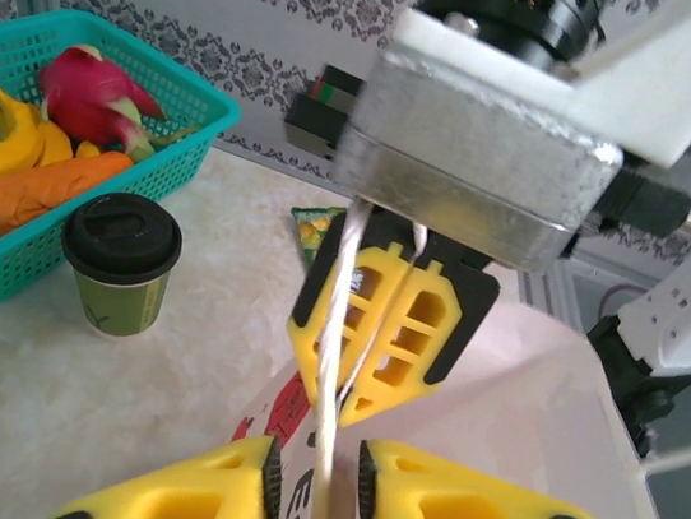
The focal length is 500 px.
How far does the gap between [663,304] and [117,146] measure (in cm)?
56.4

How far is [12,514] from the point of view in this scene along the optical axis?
1.069ft

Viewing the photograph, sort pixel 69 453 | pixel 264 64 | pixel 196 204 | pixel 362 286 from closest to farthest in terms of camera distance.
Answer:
pixel 362 286 < pixel 69 453 < pixel 196 204 < pixel 264 64

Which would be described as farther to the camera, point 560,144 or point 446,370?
point 446,370

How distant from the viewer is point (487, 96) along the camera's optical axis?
0.259 feet

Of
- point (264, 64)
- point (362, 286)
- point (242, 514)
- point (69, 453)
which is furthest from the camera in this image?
point (264, 64)

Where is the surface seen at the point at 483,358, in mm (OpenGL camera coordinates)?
(60, -44, -222)

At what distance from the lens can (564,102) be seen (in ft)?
0.263

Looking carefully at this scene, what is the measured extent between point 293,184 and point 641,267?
54.5 cm

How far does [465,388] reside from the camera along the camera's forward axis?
219 mm

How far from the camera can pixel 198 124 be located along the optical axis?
57.9cm

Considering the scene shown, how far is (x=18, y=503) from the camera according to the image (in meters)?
0.332

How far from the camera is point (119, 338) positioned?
44.1 centimetres

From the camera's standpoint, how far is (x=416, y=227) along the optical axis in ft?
0.476

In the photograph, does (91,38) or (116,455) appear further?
(91,38)

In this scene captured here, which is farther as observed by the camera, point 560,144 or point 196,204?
point 196,204

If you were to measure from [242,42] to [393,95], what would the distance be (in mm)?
646

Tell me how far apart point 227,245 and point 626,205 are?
1.662 feet

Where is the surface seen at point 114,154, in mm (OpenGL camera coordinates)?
(-228, 103, -484)

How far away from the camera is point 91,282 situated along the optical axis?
0.364 meters

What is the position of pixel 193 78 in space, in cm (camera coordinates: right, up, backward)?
(-17.5, 20.7, -57.3)

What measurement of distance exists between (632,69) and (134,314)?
15.74 inches
